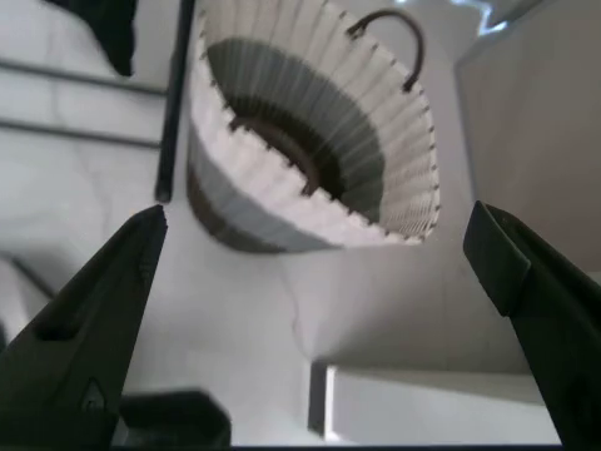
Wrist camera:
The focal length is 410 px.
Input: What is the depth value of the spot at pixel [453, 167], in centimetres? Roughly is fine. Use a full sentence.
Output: Along the camera's viewing axis, the spot at pixel [453, 167] is 131 centimeters out.
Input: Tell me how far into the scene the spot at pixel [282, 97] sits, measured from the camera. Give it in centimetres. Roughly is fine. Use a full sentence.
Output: The z-distance from the camera to the spot at pixel [282, 97] is 90 centimeters.
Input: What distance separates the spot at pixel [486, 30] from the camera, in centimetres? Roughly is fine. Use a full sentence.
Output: From the lens, the spot at pixel [486, 30] is about 156 centimeters away.
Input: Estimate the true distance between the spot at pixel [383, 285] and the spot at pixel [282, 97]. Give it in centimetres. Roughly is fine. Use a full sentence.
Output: The distance from the spot at pixel [383, 285] to the spot at pixel [282, 97] is 55 centimeters.
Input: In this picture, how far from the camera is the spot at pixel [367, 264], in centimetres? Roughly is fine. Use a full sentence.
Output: Seen from the camera, the spot at pixel [367, 264] lies at a depth of 109 centimeters.
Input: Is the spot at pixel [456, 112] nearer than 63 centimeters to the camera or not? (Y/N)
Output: N.
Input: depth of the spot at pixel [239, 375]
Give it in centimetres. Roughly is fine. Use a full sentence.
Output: The camera's distance to the spot at pixel [239, 375] comes out to 90 centimeters.
